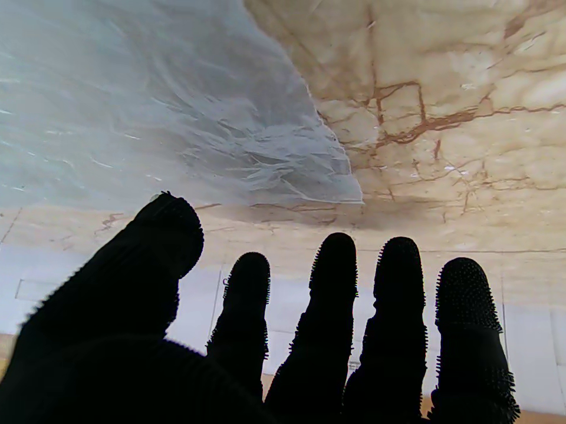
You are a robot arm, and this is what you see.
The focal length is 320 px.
[request] Let me know the depth of the spot at pixel (193, 70).
[a] 6.3 cm
[b] 9.5 cm
[reply] [b]
[request] How far away does the spot at pixel (39, 255) sit from the point where this was shot?
[a] 93.4 cm
[b] 48.0 cm
[reply] [b]
[request] Compared with the spot at pixel (236, 57), is the spot at pixel (34, 127) closer to the camera?
[a] Yes
[b] No
[reply] [b]
[request] What's the camera's distance to the spot at pixel (522, 218)?
[a] 27.2 cm
[b] 14.9 cm
[c] 8.1 cm
[d] 49.7 cm
[reply] [b]
[request] Compute the norm of the vector from the spot at pixel (236, 57) to the spot at pixel (39, 255).
[a] 26.0 cm
[b] 6.3 cm
[c] 52.9 cm
[d] 12.8 cm
[reply] [c]
[request] how far away is the spot at pixel (427, 206) from the camera in this shot
[a] 31.5 cm
[b] 15.5 cm
[reply] [b]
[request] Camera-to-spot at pixel (88, 128) range?
[a] 52.5 cm
[b] 26.9 cm
[c] 13.7 cm
[d] 7.0 cm
[reply] [c]
